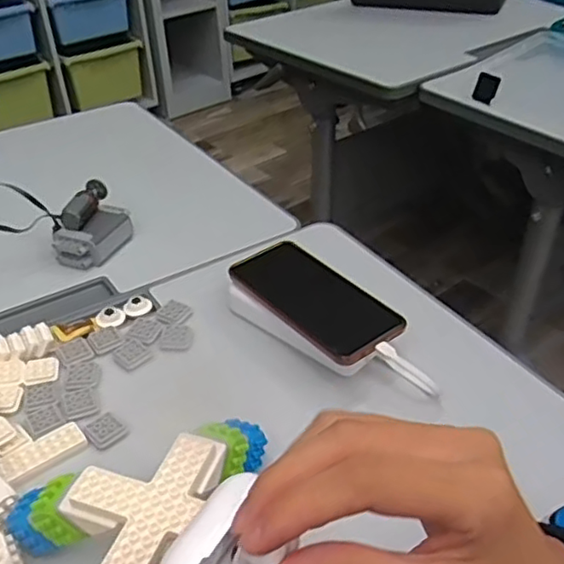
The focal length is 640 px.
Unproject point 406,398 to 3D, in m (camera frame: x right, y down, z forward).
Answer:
(0.103, 0.097, 0.518)

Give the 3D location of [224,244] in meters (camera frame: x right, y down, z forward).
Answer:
(-0.070, -0.042, 0.777)

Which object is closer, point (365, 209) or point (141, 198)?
point (141, 198)

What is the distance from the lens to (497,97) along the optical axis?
3.308 ft

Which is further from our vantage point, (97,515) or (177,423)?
(177,423)

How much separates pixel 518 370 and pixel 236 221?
1.270 feet

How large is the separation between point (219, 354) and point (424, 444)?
362 mm

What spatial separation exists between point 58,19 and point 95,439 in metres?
2.085

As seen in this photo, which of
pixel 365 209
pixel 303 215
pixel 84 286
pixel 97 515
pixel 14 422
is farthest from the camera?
pixel 365 209

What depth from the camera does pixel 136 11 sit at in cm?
236.3

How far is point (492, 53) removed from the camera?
3.902 ft

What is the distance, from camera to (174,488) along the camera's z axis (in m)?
0.354

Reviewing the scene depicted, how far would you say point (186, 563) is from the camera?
211mm

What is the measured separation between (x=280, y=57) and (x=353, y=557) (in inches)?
46.00

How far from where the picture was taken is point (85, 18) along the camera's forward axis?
2.275m

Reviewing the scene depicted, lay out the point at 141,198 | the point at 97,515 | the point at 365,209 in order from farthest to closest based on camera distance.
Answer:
1. the point at 365,209
2. the point at 141,198
3. the point at 97,515

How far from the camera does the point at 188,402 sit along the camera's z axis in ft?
1.714

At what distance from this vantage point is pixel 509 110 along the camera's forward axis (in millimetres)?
1007

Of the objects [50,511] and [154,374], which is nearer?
[50,511]

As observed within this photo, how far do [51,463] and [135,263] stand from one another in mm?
343

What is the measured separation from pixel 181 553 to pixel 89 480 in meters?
0.164

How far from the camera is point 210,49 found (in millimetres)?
2593

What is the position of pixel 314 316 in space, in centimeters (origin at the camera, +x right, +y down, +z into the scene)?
(2.8, 3.0, 53.5)
